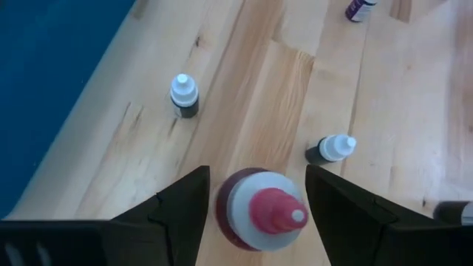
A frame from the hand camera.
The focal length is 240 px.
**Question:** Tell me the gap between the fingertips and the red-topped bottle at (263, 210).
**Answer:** Approximately 3.0 cm

